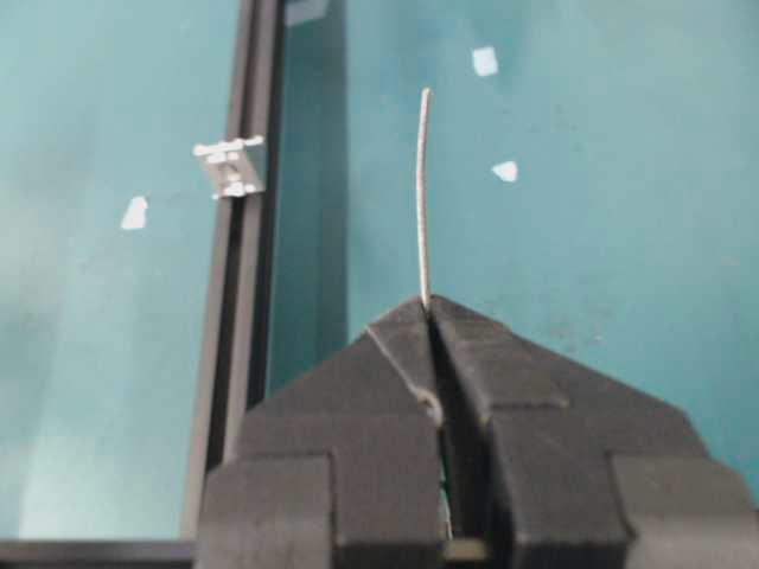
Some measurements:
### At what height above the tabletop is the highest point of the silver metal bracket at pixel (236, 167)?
Its top is 6.4 centimetres up.

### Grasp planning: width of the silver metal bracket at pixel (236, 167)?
About 2.4 centimetres, judging by the image.

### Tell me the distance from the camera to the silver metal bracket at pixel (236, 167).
Close to 30.3 centimetres.

